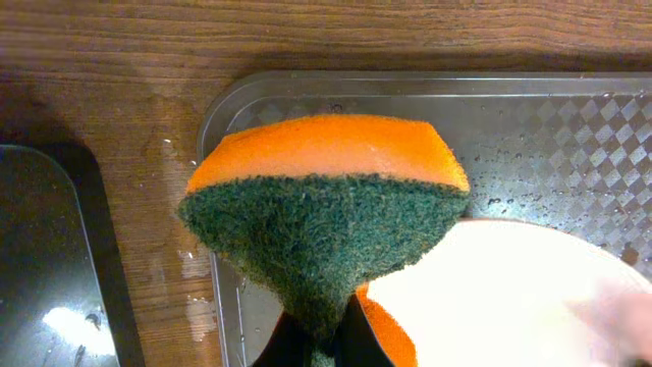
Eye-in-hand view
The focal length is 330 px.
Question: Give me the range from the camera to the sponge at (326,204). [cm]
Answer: Around 6.5 centimetres

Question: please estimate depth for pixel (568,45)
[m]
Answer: Around 0.230 metres

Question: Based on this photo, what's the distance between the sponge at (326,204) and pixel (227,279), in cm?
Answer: Around 20.4 centimetres

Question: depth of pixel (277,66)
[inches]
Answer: Around 8.1 inches

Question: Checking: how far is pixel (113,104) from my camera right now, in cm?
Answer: Around 19.8 centimetres

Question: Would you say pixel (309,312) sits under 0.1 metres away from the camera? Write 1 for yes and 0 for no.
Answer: 1

